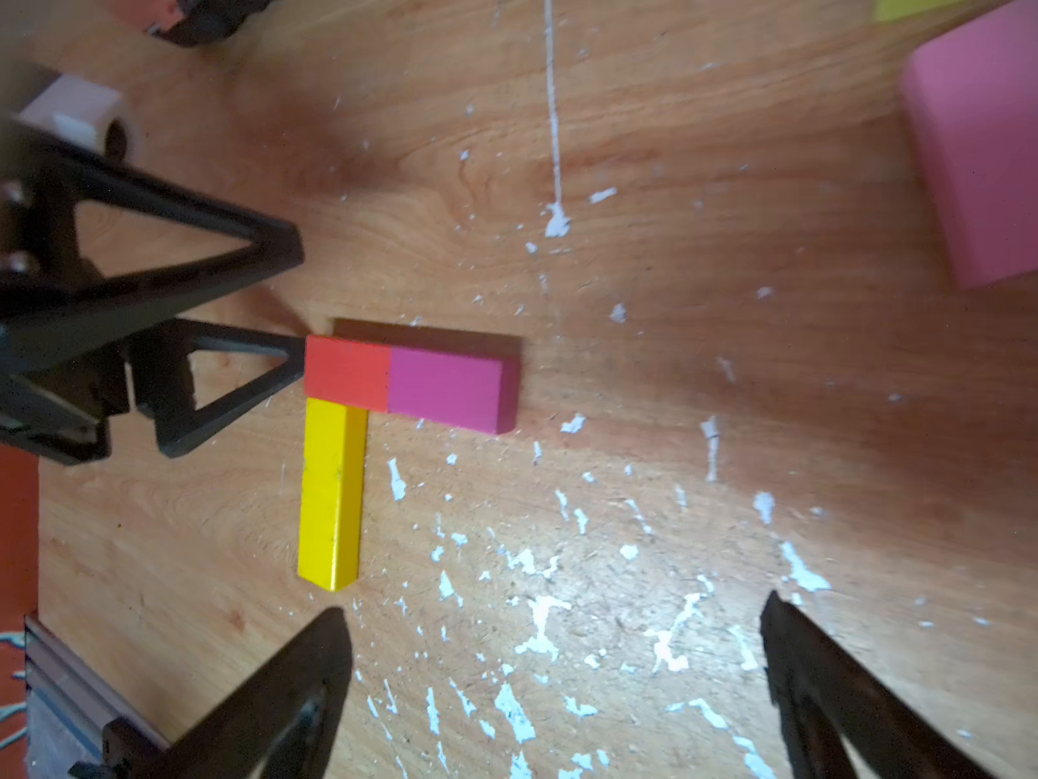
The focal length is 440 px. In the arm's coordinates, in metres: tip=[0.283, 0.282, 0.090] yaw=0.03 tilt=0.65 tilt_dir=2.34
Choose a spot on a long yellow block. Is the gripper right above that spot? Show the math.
Long yellow block: at (334, 445)
Where the gripper would land: (653, 527)
Error right in the picture ≈ -0.160 m
Error up in the picture ≈ 0.019 m
Picture right, in the arm's axes = (cos(yaw), sin(yaw)) = (cos(0.03), sin(0.03)) = (1.000, 0.030)
Picture up, in the arm's axes = (-sin(yaw), cos(yaw)) = (-0.030, 1.000)
Move = error right × picture right + error up × picture up = -0.160 × (1.000, 0.030) + 0.019 × (-0.030, 1.000) = (-0.161, 0.014) m
Target = tip + move = (0.283, 0.282) + (-0.161, 0.014) = (0.122, 0.296) m
Distance to move = √((-0.161)² + 0.014²) = 0.162 m
Lined up (within 0.02 m)? 0.162 ≥ 0.02, so no
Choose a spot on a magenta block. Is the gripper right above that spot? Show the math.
Magenta block: at (460, 391)
Where the gripper would land: (653, 527)
Error right in the picture ≈ -0.078 m
Error up in the picture ≈ 0.046 m
Picture right, in the arm's axes = (cos(yaw), sin(yaw)) = (cos(0.03), sin(0.03)) = (1.000, 0.030)
Picture up, in the arm's axes = (-sin(yaw), cos(yaw)) = (-0.030, 1.000)
Move = error right × picture right + error up × picture up = -0.078 × (1.000, 0.030) + 0.046 × (-0.030, 1.000) = (-0.079, 0.044) m
Target = tip + move = (0.283, 0.282) + (-0.079, 0.044) = (0.204, 0.326) m
Distance to move = √((-0.079)² + 0.044²) = 0.090 m
Lined up (within 0.02 m)? 0.090 ≥ 0.02, so no
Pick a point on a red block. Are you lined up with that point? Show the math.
Red block: at (347, 366)
Where the gripper would land: (653, 527)
Error right in the picture ≈ -0.147 m
Error up in the picture ≈ 0.056 m
Picture right, in the arm's axes = (cos(yaw), sin(yaw)) = (cos(0.03), sin(0.03)) = (1.000, 0.030)
Picture up, in the arm's axes = (-sin(yaw), cos(yaw)) = (-0.030, 1.000)
Move = error right × picture right + error up × picture up = -0.147 × (1.000, 0.030) + 0.056 × (-0.030, 1.000) = (-0.149, 0.052) m
Target = tip + move = (0.283, 0.282) + (-0.149, 0.052) = (0.134, 0.334) m
Distance to move = √((-0.149)² + 0.052²) = 0.158 m
Lined up (within 0.02 m)? 0.158 ≥ 0.02, so no
